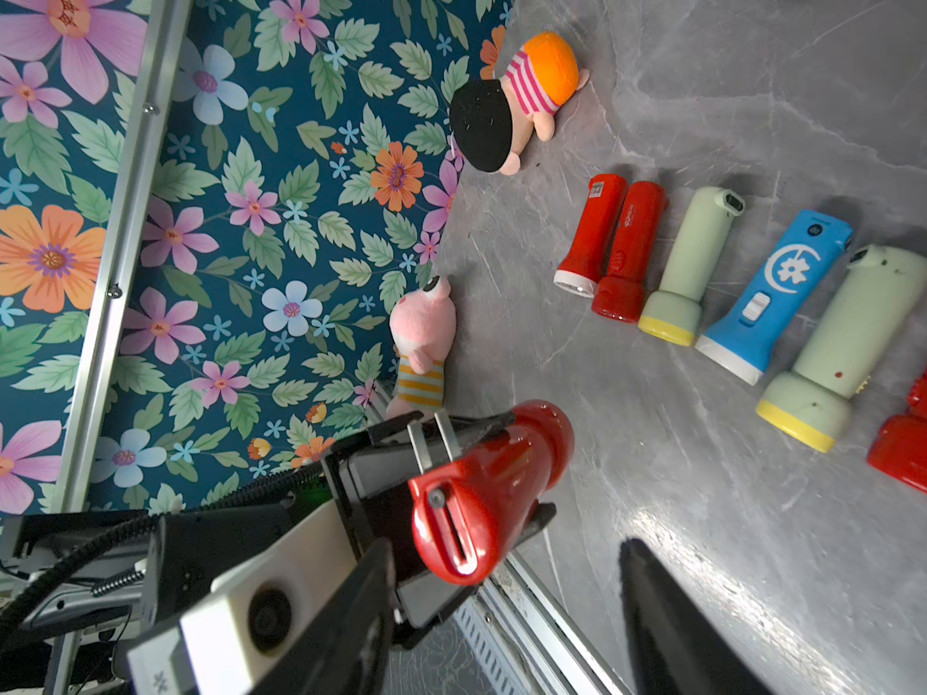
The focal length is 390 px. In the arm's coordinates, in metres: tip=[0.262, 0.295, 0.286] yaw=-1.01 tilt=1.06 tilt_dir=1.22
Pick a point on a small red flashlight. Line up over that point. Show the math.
Small red flashlight: pixel (577, 278)
Spot straight below the gripper: (788, 502)
Gap right in the image ~ -0.130 m
Gap up in the image ~ 0.187 m
Image right, in the arm's axes = (cos(yaw), sin(yaw)) = (cos(-1.01), sin(-1.01)) = (0.532, -0.847)
Image up, in the arm's axes = (-sin(yaw), cos(yaw)) = (0.847, 0.532)
Move = gap right * image right + gap up * image up = -0.130 * (0.532, -0.847) + 0.187 * (0.847, 0.532) = (0.089, 0.210) m
Target = tip + move = (0.262, 0.295) + (0.089, 0.210) = (0.351, 0.505) m
Distance to move = sqrt(0.089**2 + 0.210**2) = 0.228 m
Already lined up (within 0.02 m)? 0.228 >= 0.02, so no
